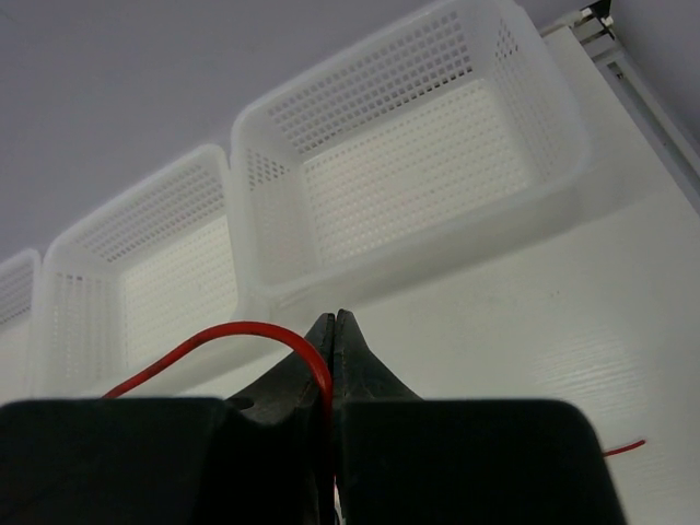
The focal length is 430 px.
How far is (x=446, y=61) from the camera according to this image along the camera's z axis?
51.1 cm

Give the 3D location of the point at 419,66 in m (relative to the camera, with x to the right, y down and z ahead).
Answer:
(0.080, -0.238, 0.512)

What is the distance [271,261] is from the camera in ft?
1.564

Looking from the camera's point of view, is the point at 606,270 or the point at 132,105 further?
the point at 132,105

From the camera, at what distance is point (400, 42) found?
1.585 ft

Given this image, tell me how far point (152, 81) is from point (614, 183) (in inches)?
19.59

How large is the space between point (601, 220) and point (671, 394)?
0.167 metres

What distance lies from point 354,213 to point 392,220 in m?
0.052

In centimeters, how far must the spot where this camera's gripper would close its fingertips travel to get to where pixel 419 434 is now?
11.8

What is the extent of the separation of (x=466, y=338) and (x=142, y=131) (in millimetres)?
451

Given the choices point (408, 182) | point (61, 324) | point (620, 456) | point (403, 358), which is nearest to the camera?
point (620, 456)

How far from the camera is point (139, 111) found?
50.0 cm

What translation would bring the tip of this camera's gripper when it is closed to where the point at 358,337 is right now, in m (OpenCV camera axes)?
(0.007, 0.000, -0.033)

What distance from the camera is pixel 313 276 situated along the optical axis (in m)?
0.420

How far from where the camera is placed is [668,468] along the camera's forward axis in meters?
0.344

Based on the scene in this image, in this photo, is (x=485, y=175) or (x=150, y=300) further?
(x=150, y=300)

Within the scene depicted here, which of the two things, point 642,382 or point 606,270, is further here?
point 606,270

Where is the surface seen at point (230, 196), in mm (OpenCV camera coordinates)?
(-142, -81, 505)

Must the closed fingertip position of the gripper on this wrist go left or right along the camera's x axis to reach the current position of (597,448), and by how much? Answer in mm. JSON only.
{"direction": "right", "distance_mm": 24}

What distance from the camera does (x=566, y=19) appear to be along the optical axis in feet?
1.670

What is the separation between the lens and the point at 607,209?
424 millimetres

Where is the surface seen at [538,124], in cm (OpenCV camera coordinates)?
(18.0, -13.6, 41.3)

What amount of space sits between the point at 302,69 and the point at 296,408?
0.508 m

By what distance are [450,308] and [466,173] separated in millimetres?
159

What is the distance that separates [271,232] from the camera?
19.83 inches

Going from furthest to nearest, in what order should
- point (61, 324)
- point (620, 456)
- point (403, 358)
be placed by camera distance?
1. point (61, 324)
2. point (403, 358)
3. point (620, 456)

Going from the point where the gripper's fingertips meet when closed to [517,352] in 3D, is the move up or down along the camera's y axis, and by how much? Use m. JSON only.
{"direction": "down", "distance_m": 0.066}
